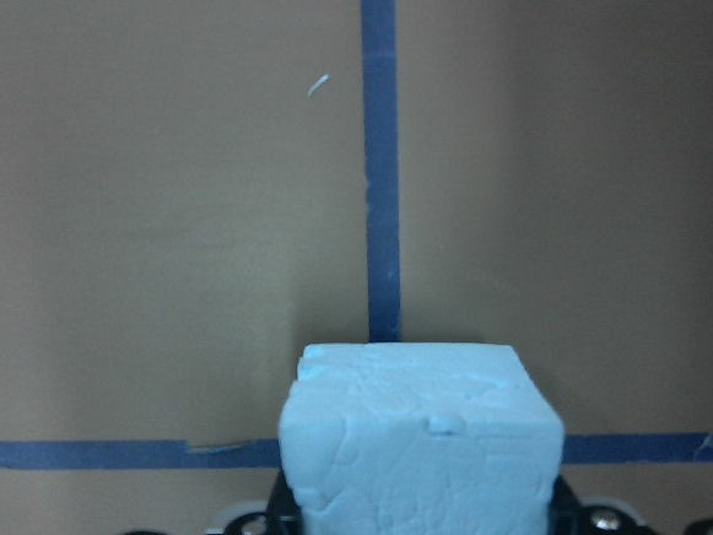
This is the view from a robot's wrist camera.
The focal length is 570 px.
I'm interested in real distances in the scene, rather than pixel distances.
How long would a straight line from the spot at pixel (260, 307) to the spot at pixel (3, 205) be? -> ~8.5 cm.
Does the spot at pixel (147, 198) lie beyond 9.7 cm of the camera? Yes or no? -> Yes.
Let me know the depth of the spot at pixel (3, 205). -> ~17.6 cm.
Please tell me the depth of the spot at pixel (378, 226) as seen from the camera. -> ~17.2 cm.
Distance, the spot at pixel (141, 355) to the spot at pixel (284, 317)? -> ~4.7 cm.
